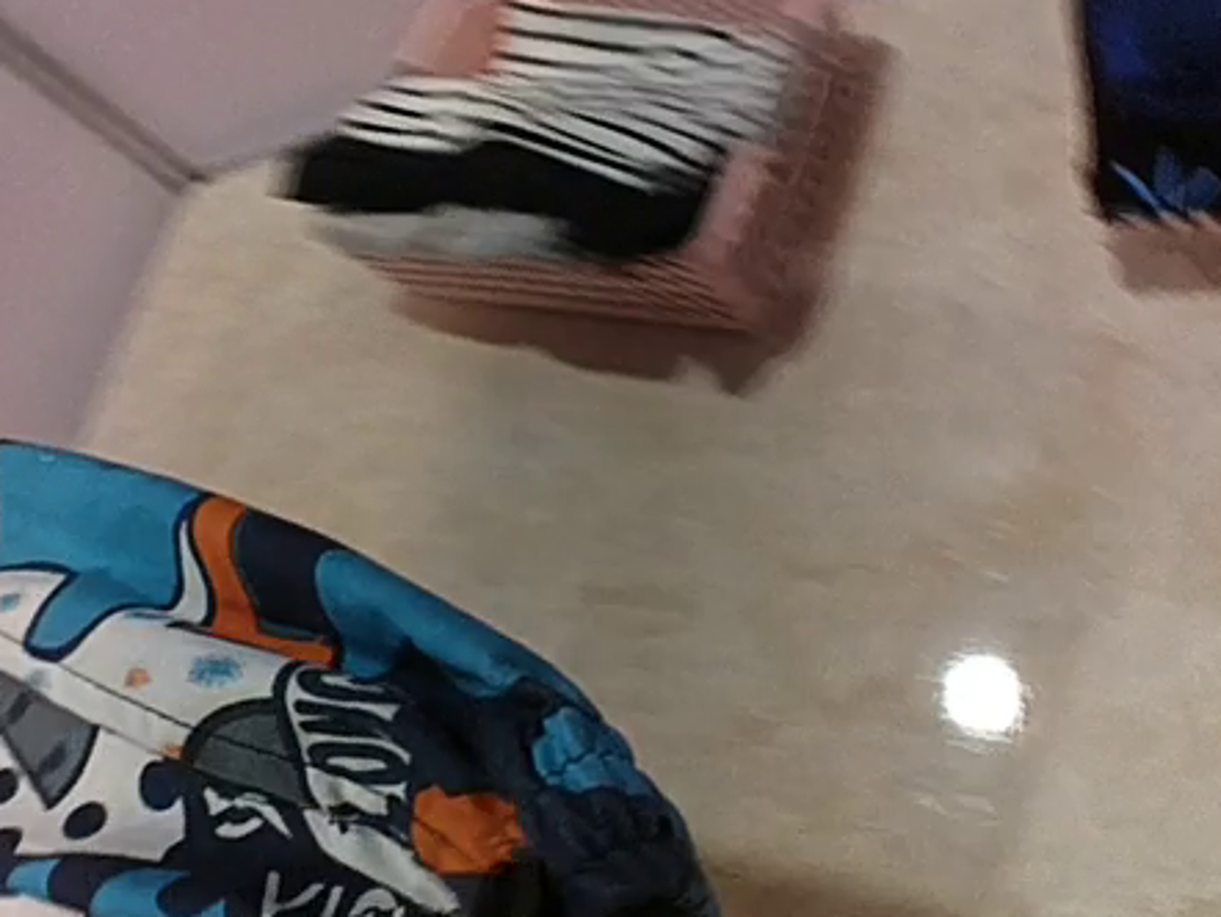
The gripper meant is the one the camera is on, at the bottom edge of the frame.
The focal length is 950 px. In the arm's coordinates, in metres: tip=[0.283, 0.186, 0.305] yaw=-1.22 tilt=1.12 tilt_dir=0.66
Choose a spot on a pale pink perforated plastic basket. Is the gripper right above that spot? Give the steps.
Pale pink perforated plastic basket: pixel (725, 280)
Going straight down, the gripper lands at: (978, 914)
Gap right in the picture ≈ -0.044 m
Gap up in the picture ≈ 0.273 m
Picture right, in the arm's axes = (cos(yaw), sin(yaw)) = (cos(-1.22), sin(-1.22)) = (0.344, -0.939)
Picture up, in the arm's axes = (-sin(yaw), cos(yaw)) = (0.939, 0.344)
Move = gap right * picture right + gap up * picture up = -0.044 * (0.344, -0.939) + 0.273 * (0.939, 0.344) = (0.241, 0.135) m
Target = tip + move = (0.283, 0.186) + (0.241, 0.135) = (0.524, 0.321) m
Length of the move = sqrt(0.241^2 + 0.135^2) = 0.276 m
Lined up (within 0.02 m)? 0.276 >= 0.02, so no
